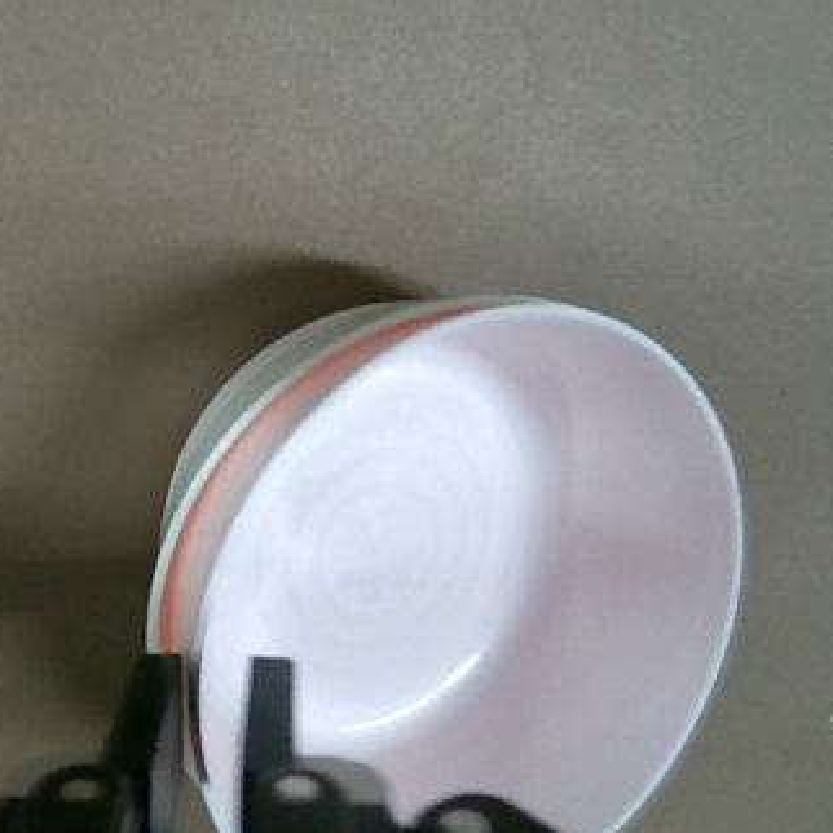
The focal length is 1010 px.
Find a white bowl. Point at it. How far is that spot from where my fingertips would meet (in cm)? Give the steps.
Where the fingertips would meet: at (216, 757), depth ≈ 16.4 cm
White bowl: at (464, 508), depth ≈ 22.4 cm
Forward = object depth - fingertip depth = 22.4 - 16.4 = 6.0 cm
Right of the fingertips ≈ 5.1 cm
Down from the fingertips ≈ -3.3 cm
Total distance = √(forward² + right² + down²) = √(6.0² + 5.1² + (-3.3)²) = 8.5 cm
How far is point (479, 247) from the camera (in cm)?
21.8
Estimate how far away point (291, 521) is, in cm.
21.0
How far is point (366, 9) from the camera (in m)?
0.196
